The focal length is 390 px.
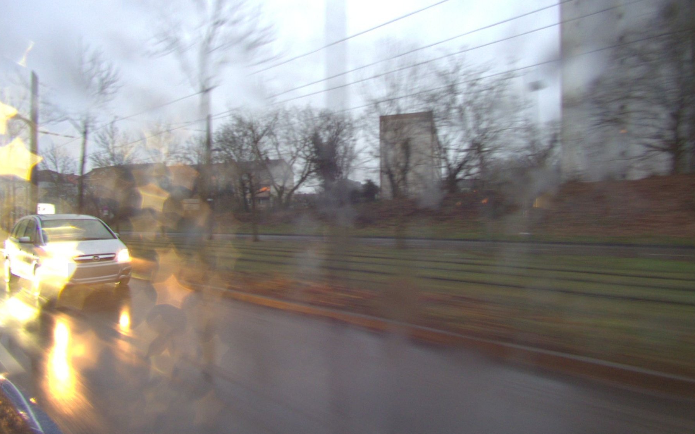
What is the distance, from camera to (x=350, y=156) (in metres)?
33.5

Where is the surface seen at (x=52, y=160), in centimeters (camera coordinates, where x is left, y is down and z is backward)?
(3360, -630, -4260)

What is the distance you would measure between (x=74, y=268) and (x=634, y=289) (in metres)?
10.9

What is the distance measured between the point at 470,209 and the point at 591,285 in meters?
20.6

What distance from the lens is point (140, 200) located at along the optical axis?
2435 inches

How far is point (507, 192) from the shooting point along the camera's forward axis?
90.3 feet

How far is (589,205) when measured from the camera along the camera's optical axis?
23.2 m

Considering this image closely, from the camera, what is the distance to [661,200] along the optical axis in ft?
70.5

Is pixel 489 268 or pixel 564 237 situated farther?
pixel 564 237

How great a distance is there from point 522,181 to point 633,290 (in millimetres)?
25733

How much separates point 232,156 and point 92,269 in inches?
1500

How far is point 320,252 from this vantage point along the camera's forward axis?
1569 cm

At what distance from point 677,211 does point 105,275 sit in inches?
990

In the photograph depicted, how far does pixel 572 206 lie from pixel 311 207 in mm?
23611

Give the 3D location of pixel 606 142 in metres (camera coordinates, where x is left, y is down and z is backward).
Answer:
(-31.86, -8.90, -48.87)

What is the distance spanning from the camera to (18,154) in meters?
20.9

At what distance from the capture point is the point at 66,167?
4291 centimetres

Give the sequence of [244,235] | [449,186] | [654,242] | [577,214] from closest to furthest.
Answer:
[654,242] → [577,214] → [449,186] → [244,235]

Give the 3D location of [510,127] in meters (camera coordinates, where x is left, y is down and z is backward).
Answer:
(-9.54, -5.13, -22.97)

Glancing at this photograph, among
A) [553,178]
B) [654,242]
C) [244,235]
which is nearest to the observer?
[654,242]

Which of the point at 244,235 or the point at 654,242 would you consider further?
the point at 244,235

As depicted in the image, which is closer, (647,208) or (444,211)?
(647,208)

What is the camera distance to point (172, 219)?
51.6 m
